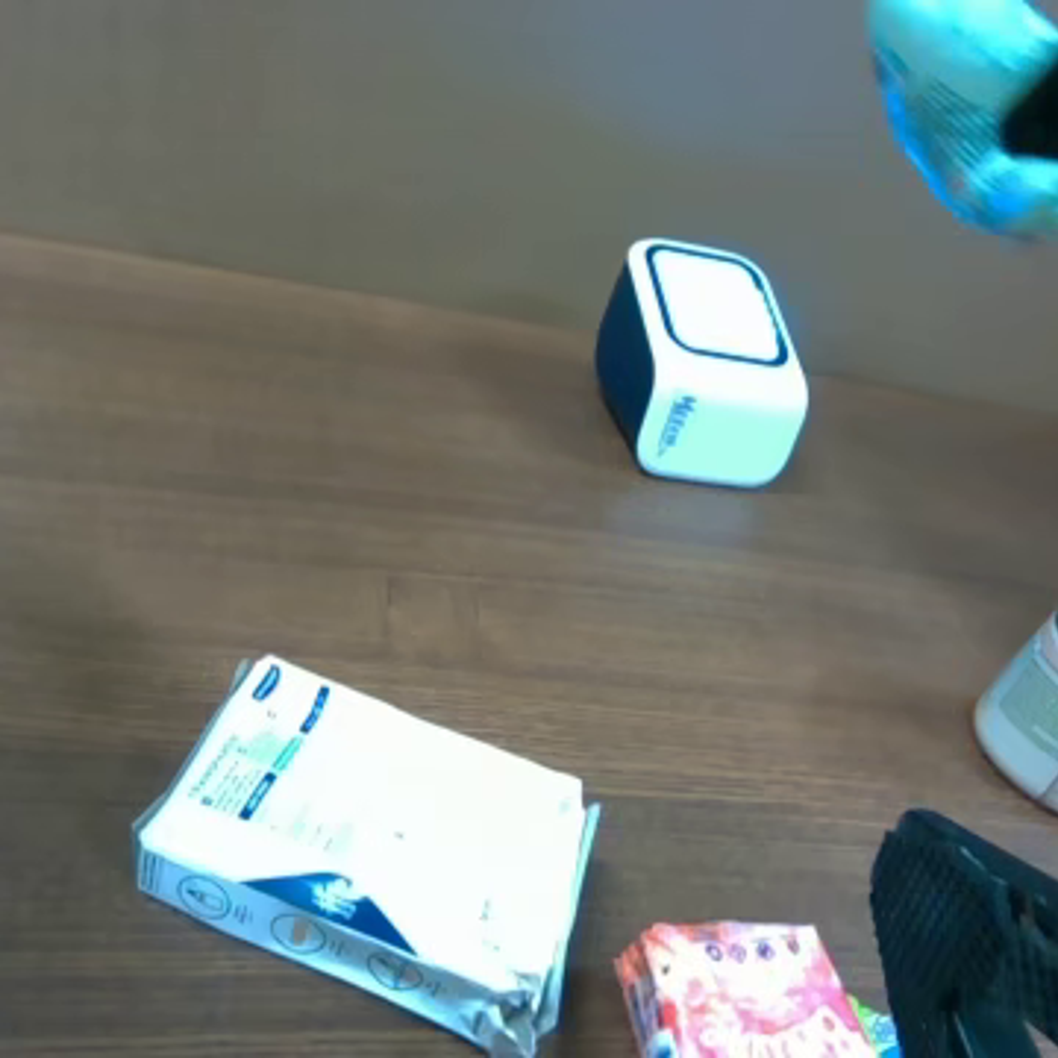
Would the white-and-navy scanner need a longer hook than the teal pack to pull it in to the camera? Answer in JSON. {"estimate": "yes"}
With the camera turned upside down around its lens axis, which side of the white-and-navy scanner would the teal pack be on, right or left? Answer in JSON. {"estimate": "left"}
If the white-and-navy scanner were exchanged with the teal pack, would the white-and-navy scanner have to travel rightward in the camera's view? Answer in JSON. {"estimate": "yes"}
